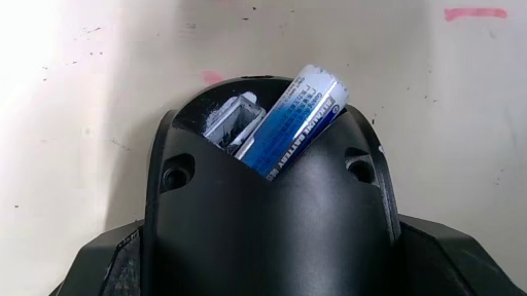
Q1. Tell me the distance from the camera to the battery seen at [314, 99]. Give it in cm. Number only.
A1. 9.3

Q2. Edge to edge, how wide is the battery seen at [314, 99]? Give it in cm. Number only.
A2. 1.2

